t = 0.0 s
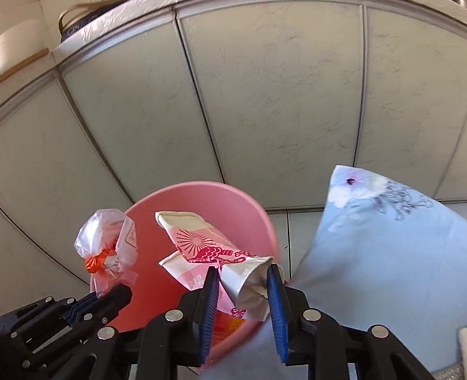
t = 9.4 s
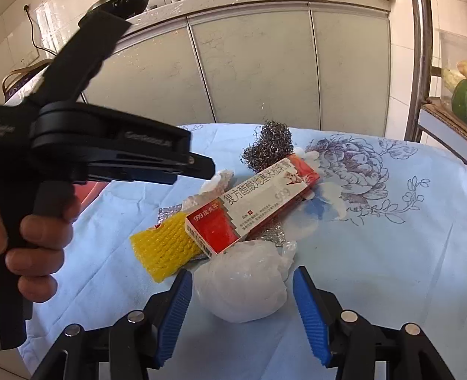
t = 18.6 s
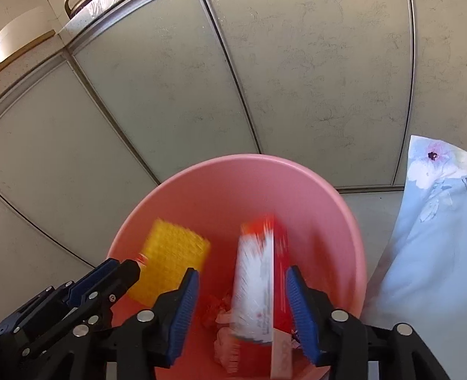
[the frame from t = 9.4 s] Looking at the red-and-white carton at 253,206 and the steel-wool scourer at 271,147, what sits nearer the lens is the red-and-white carton.
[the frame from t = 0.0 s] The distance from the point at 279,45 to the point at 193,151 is 0.37 m.
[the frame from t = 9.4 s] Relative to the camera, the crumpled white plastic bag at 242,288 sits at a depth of 0.13 m.
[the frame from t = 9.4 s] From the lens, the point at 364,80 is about 0.74 m away.
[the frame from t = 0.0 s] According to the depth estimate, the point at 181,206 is 0.32 m from the camera.
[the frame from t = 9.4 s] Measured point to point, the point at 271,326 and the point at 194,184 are 0.20 m apart.
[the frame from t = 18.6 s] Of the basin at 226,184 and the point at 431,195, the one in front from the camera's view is the point at 431,195.
